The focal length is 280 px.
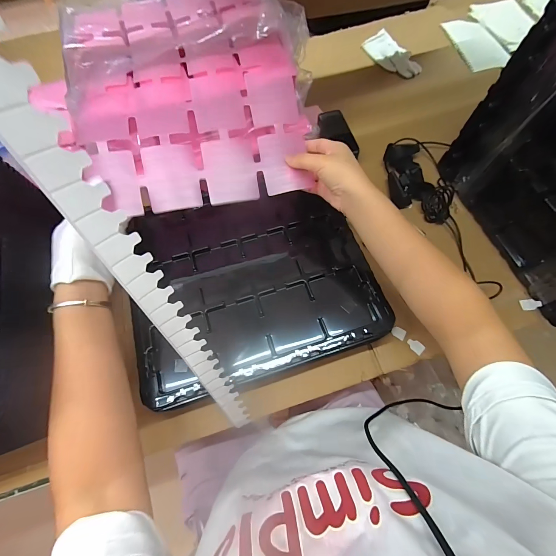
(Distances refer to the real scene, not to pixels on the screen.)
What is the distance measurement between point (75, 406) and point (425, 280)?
1.354 ft

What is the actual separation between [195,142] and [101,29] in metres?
0.288

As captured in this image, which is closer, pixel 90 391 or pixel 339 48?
pixel 90 391

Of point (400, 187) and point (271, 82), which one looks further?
point (400, 187)

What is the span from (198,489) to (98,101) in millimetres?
640

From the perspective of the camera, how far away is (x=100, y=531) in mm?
236

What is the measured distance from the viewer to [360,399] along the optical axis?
0.532 m

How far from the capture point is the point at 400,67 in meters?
0.711

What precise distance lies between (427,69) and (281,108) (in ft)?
1.754

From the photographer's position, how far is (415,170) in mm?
574

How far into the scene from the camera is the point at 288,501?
27.2 centimetres

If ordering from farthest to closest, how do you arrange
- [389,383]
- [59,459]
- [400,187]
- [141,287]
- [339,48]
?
[389,383] → [339,48] → [400,187] → [59,459] → [141,287]

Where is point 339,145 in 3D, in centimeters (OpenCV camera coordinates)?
(8.6, -18.6, 39.5)

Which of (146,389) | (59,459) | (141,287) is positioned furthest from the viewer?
(146,389)

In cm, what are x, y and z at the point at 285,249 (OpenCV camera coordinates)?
(1.5, -5.9, 58.3)

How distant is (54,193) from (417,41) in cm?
94.1

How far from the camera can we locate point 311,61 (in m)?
0.713

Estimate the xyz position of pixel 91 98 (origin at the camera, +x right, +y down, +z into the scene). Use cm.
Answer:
(-27.3, -26.3, 41.0)

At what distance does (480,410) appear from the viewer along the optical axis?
10.35 inches

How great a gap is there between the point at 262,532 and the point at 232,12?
725mm

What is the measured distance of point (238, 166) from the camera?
0.407 meters

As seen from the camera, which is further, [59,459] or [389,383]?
[389,383]

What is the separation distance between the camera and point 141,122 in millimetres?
395
